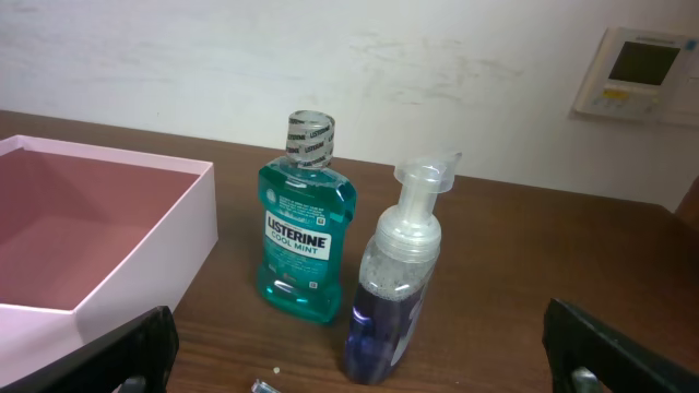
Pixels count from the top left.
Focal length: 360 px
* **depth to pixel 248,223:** 42.5 cm
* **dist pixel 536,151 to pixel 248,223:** 48.5 cm
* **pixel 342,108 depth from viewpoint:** 58.5 cm
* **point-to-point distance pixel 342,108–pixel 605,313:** 44.2 cm
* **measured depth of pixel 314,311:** 30.0 cm
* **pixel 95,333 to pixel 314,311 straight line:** 15.6 cm
